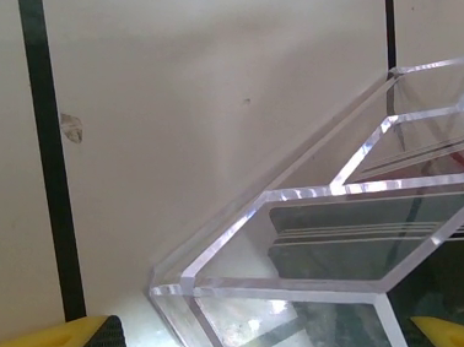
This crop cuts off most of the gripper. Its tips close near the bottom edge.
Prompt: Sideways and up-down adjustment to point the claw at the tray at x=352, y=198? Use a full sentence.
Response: The sideways and vertical offset from the gripper's axis to the tray at x=352, y=198 is 19 millimetres to the right and 22 millimetres up.

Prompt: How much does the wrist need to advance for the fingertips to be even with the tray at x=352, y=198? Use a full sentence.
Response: In the gripper's forward direction, the gap from the tips to the tray at x=352, y=198 measures 17 millimetres.

